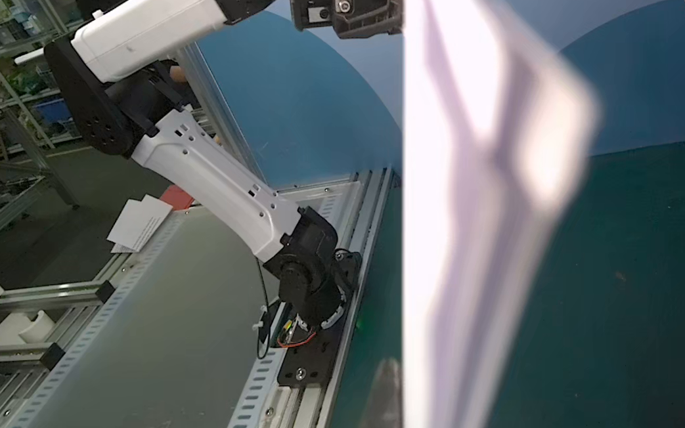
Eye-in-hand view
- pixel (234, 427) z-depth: 609 mm.
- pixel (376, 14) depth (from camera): 249 mm.
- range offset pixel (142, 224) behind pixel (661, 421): 660 mm.
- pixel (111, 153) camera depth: 496 mm.
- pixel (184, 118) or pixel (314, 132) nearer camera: Pixel (184, 118).
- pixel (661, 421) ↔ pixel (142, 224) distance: 1008 mm.
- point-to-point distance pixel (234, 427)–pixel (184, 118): 357 mm.
